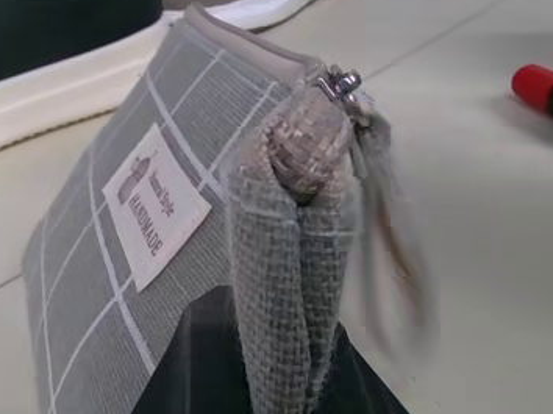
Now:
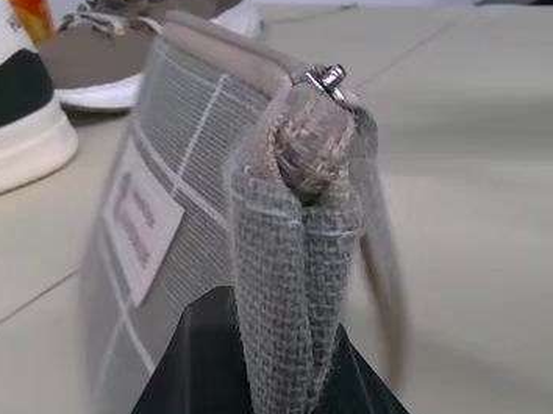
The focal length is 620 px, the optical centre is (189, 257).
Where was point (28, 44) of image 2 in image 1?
out of view
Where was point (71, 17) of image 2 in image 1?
out of view
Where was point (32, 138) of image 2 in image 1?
[140, 56]
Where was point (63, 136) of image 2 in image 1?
hidden
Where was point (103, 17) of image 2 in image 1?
out of view
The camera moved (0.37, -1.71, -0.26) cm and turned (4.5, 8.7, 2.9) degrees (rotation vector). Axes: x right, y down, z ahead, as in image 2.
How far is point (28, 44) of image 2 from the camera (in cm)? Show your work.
Same point in image 1: out of view, so can't triangulate
Depth by eye ~ 37.5 cm
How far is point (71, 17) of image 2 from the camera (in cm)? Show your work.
Same point in image 1: out of view, so can't triangulate
Depth by eye ~ 49.4 cm
